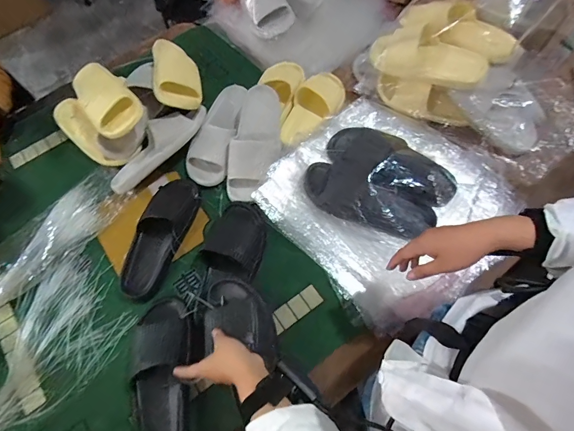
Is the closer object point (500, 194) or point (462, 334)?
point (462, 334)

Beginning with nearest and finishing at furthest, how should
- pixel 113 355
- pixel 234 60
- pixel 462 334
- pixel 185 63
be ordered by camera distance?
pixel 462 334
pixel 113 355
pixel 185 63
pixel 234 60

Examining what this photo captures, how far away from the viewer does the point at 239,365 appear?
462 mm

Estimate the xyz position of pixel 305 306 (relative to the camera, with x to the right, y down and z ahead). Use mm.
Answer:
(36, 171, 653)

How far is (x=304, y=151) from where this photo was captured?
720mm

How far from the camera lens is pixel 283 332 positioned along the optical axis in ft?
2.112

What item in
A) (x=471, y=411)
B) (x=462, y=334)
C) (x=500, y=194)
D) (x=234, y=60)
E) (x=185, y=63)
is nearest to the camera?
(x=471, y=411)

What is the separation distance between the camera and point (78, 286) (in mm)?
674

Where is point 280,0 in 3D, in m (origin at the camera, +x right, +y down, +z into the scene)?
(-0.016, -0.511, 0.820)

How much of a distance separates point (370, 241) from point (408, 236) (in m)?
0.067

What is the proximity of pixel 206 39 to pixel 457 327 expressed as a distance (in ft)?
2.735

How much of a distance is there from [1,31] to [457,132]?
1.863m

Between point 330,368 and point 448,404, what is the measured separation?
41.3 centimetres

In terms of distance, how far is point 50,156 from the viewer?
79.1 cm

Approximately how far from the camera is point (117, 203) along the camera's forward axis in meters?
0.739

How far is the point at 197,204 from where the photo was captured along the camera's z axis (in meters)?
0.710

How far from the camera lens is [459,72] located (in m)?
0.680

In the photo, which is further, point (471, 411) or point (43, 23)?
point (43, 23)

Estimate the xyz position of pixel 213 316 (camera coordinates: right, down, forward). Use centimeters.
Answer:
(-12.5, 17.2, 58.6)

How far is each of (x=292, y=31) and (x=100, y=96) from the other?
1.517 feet

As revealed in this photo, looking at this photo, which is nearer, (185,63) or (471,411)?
(471,411)

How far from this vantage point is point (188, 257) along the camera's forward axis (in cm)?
65.7

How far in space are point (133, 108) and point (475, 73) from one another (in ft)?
2.237
